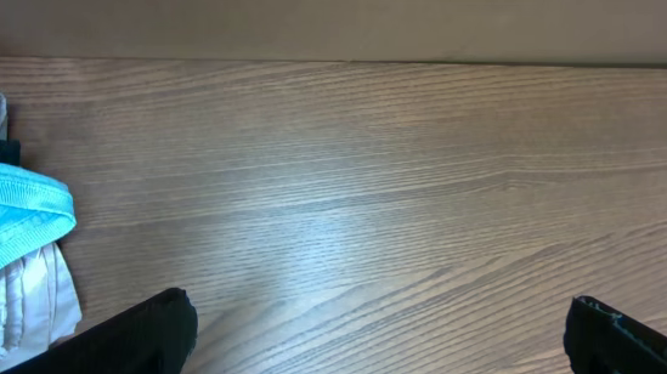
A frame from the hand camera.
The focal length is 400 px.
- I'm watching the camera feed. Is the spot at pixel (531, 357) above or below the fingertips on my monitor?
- below
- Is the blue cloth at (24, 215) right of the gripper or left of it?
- left
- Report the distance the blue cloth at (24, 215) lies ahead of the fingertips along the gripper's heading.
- 14.8 centimetres
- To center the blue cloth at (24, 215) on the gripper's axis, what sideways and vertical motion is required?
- 23.6 centimetres left, then 6.9 centimetres down
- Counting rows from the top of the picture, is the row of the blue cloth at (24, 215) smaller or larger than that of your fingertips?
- smaller
